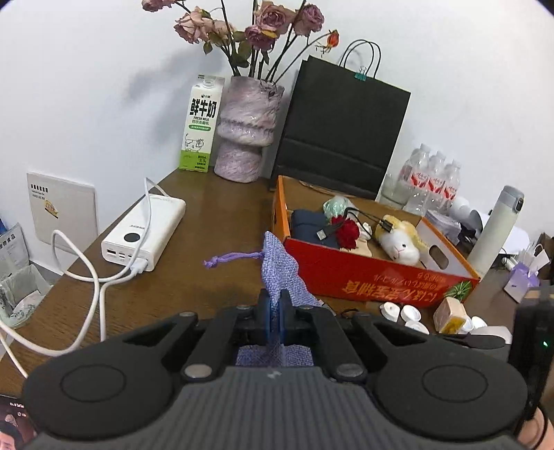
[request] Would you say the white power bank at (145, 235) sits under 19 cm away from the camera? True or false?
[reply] False
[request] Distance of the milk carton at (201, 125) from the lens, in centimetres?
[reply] 52.9 cm
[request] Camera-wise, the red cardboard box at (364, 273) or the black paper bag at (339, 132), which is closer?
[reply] The red cardboard box
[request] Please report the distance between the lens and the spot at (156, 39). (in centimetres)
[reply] 50.0 cm
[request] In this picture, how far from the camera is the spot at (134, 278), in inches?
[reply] 9.9 in
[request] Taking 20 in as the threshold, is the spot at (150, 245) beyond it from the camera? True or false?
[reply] False
